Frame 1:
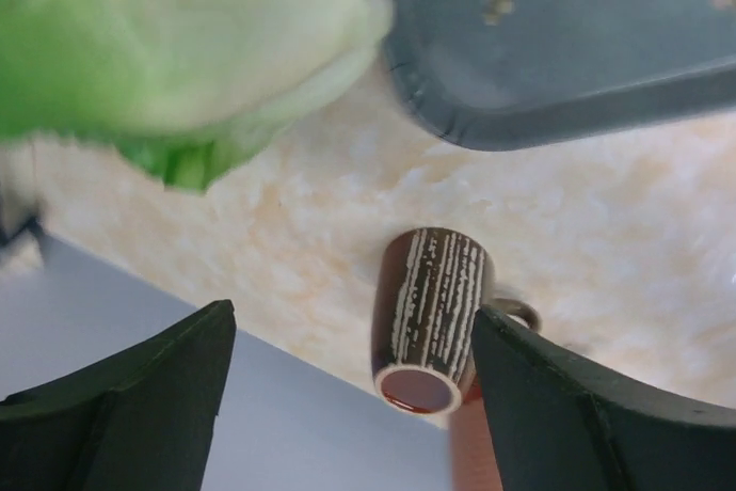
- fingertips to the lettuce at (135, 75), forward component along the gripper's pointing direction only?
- 58 millimetres
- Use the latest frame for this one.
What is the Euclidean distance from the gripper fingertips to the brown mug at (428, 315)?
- 80 millimetres
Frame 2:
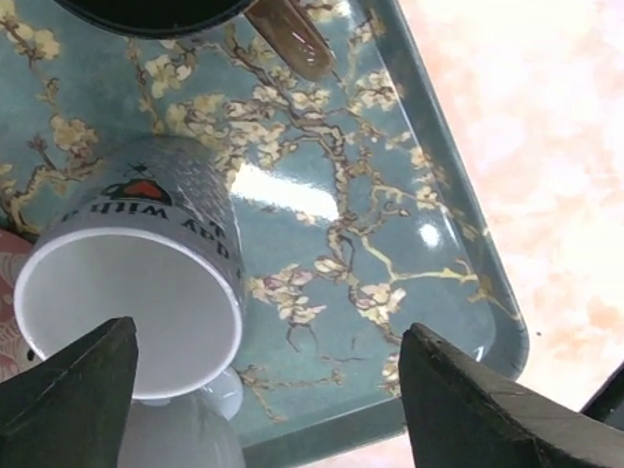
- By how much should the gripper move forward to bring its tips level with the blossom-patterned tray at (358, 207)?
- 101 millimetres
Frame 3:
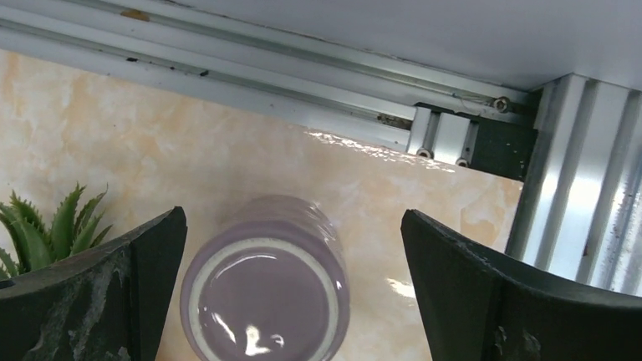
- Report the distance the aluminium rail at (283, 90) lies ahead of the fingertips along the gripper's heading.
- 135 millimetres
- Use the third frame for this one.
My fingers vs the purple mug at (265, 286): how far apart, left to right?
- Left: 14 millimetres
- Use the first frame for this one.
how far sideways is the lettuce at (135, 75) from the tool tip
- Left: 69 millimetres
